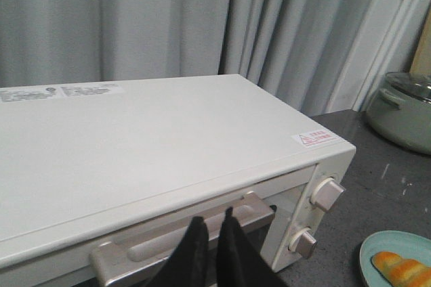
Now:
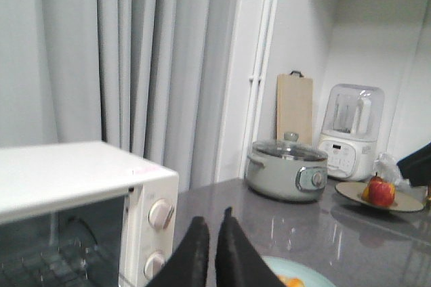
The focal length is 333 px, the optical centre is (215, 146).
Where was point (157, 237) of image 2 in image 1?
[311, 214]
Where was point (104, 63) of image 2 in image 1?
out of view
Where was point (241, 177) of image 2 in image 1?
[356, 110]
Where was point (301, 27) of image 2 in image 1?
out of view
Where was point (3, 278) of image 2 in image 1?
hidden
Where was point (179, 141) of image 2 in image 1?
[300, 65]
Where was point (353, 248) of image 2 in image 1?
out of view
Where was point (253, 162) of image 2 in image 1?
[384, 100]
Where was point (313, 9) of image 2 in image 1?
out of view
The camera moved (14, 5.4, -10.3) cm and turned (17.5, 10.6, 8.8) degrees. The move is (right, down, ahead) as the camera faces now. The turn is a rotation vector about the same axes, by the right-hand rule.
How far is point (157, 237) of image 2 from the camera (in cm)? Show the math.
In image 1: (311, 214)
Lens distortion: small
Corrected for the turn = (311, 214) rotated by (-17.5, -10.6, -8.8) degrees = (272, 313)
Parallax in x = 272 − 157 = 115 px
Pixels from centre = 272 − 215 = 57 px
Depth = (focal length × move right − pixels from centre × move ahead) / parallax = (333 × 14 − 57 × (-10.3)) / 115 = (4662 − (-587.1)) / 115 = 5249.1 / 115 = 45.6 cm
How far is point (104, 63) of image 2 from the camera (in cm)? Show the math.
In image 1: out of view, so can't triangulate
Estimated depth ≈ 71.3 cm
